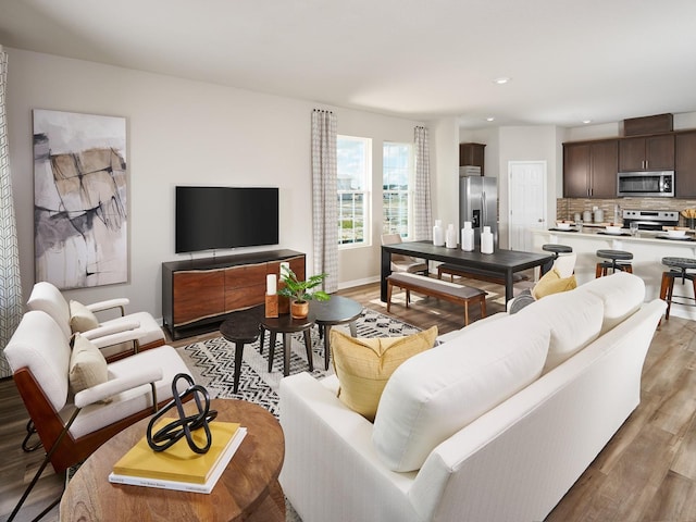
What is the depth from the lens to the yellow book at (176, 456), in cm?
118.4
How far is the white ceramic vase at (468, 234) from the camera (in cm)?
464.5
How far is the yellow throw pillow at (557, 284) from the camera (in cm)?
271.6
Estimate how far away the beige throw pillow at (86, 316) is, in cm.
274.0
